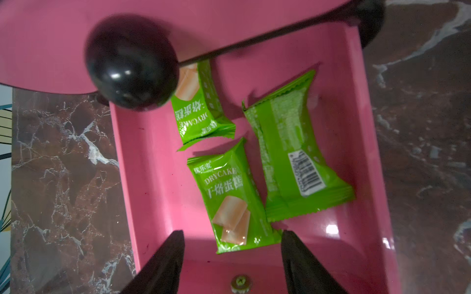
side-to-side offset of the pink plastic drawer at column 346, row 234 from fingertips Right by 7 centimeters
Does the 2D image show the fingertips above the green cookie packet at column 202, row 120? Nope
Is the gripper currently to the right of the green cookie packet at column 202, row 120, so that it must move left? Yep
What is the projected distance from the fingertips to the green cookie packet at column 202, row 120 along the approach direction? 5 centimeters
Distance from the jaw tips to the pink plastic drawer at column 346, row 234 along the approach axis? 1 centimeter
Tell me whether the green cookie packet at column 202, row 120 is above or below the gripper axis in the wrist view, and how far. Up by 5 centimeters
